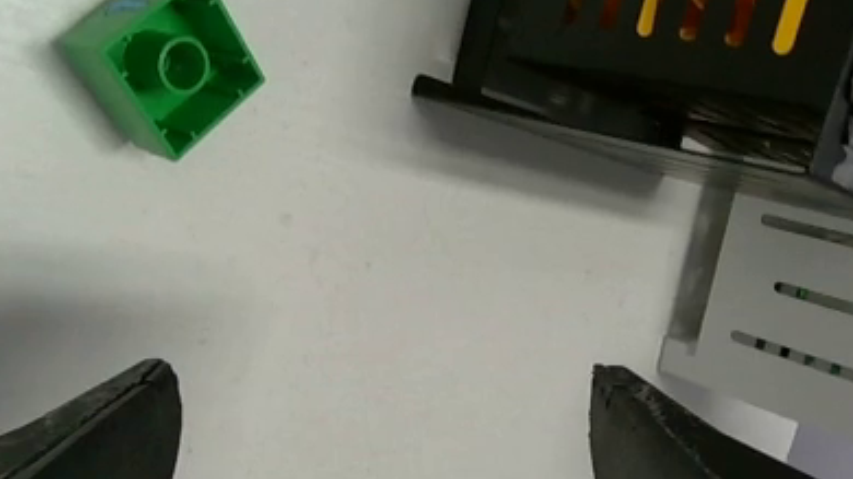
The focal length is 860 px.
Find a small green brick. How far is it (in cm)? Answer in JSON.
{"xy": [158, 53], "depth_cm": 19.1}
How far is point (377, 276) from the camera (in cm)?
29.3
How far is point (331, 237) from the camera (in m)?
0.273
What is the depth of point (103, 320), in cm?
22.3
